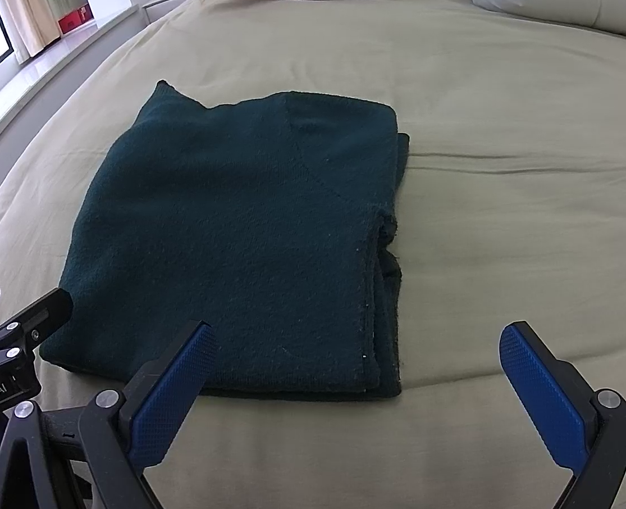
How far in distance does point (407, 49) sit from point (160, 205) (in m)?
0.34

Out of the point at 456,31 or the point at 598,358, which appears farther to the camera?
the point at 456,31

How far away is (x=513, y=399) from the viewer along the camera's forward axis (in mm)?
139

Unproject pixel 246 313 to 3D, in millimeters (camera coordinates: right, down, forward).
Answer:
(-36, 32, 185)

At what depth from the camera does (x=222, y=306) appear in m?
0.19

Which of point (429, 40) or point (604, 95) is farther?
point (429, 40)

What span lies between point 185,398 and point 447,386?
0.395 feet

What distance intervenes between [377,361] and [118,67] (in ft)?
2.13

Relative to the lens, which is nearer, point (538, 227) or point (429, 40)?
point (538, 227)

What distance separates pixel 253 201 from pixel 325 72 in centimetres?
21.5

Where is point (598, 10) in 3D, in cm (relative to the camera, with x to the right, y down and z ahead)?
(49.0, -42.6, 33.4)

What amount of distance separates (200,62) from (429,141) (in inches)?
13.90

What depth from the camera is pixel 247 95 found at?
33.8 cm

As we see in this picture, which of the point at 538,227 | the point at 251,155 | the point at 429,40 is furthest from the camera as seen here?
the point at 429,40

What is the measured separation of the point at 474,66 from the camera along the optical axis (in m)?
0.32

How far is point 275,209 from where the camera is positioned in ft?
0.72

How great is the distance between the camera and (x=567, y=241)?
182mm

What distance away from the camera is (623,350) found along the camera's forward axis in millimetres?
133

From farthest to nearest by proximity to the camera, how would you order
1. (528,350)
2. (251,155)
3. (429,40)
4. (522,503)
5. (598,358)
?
(429,40) → (251,155) → (598,358) → (522,503) → (528,350)

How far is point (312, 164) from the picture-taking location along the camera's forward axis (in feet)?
0.78

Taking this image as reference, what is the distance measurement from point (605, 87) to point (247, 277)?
46.4 cm

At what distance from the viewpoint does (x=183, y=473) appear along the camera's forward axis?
0.14m

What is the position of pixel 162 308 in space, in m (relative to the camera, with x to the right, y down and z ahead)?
(-0.091, 0.033, 0.195)
